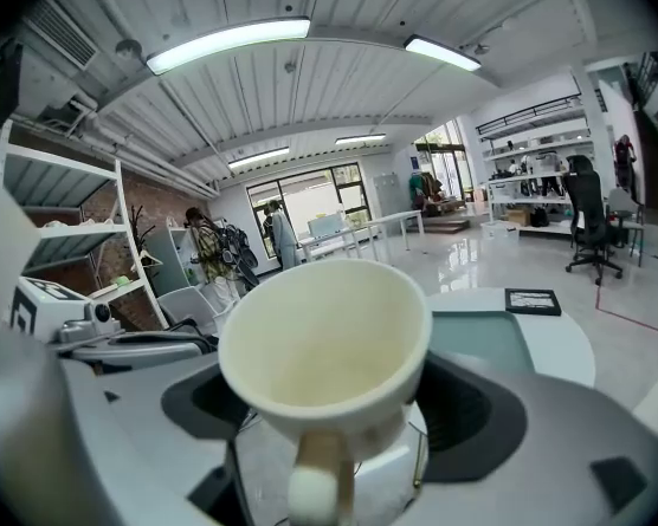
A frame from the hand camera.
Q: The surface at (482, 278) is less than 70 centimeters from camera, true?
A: Nope.
